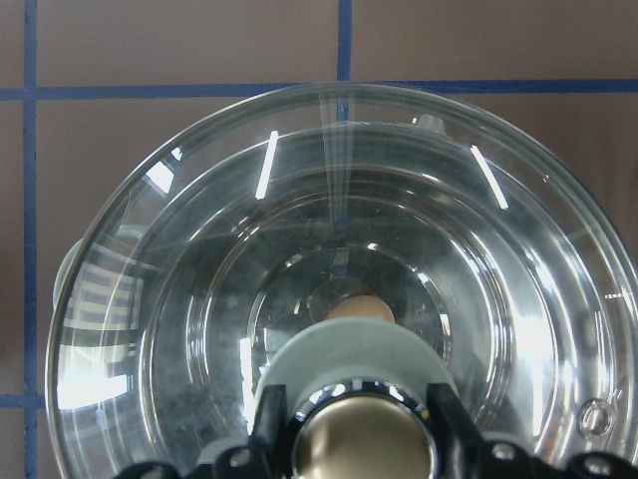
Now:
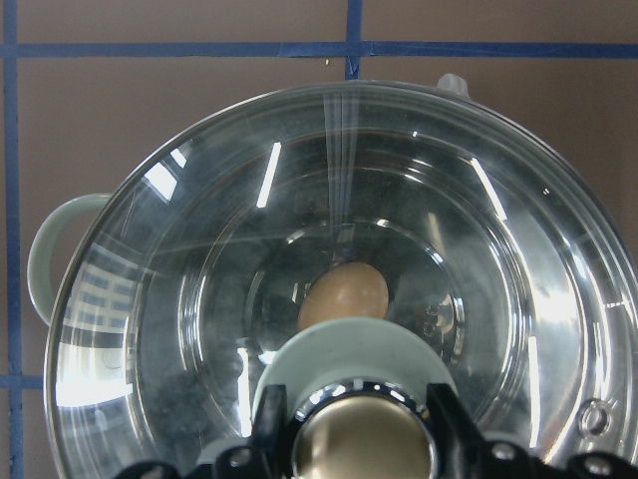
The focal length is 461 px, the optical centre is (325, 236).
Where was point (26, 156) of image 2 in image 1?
[43, 189]
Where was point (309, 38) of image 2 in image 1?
[303, 79]
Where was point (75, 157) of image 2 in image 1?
[89, 190]
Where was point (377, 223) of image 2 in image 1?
[368, 246]
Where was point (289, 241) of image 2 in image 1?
[288, 265]
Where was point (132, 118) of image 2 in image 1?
[141, 153]
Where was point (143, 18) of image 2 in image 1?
[151, 63]
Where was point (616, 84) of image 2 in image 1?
[585, 116]
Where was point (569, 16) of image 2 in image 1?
[540, 55]
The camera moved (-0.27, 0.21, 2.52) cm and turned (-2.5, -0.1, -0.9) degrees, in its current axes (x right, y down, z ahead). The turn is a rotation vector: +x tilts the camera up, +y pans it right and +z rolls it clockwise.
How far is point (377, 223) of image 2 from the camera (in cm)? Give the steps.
Same point in image 1: (368, 246)
Lens distortion: small
Corrected for the turn = (368, 246) rotated by (2.5, 0.1, 0.9) degrees = (369, 227)
Disparity in x = 369 - 377 = -8 px, too small to triangulate
Depth by eye ≈ 27.6 cm
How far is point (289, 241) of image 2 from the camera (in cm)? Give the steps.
Same point in image 1: (288, 265)
Lens distortion: small
Corrected for the turn = (288, 265) rotated by (2.5, 0.1, 0.9) degrees = (289, 244)
Disparity in y = 244 - 241 = 3 px, too small to triangulate
Depth by eye ≈ 28.1 cm
